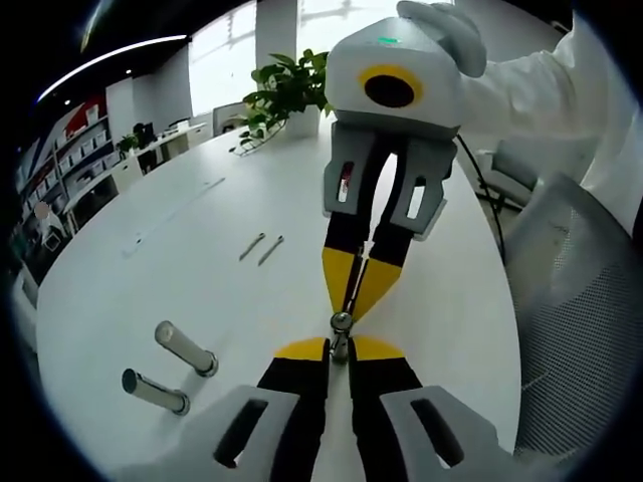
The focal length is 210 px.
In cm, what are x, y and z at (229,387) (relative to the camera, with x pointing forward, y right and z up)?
(13.1, -8.8, -11.8)

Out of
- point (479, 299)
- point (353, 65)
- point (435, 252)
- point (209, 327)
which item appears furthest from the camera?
point (435, 252)

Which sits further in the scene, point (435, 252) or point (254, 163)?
point (254, 163)

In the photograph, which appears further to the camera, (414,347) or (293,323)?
(293,323)

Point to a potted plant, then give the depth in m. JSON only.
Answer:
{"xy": [286, 95], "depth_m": 0.589}

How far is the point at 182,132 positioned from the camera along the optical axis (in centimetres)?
210.9

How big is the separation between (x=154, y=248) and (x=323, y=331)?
310 millimetres

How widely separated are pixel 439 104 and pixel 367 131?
0.052m

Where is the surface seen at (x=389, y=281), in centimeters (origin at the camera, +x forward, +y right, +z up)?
(12.1, 3.2, -2.2)

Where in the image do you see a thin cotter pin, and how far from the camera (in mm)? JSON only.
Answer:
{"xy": [352, 292], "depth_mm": 132}

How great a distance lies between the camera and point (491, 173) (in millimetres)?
1384

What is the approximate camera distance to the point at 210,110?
2.681 m

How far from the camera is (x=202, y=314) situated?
0.182 metres

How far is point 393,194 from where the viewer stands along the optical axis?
0.122 meters

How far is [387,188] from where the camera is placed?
0.388 meters

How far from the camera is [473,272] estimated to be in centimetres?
22.5

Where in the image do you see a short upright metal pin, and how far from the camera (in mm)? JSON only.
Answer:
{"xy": [342, 329], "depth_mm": 122}

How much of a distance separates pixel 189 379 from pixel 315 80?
83.9cm

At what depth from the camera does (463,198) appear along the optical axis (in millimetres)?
373

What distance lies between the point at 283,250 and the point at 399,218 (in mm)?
173
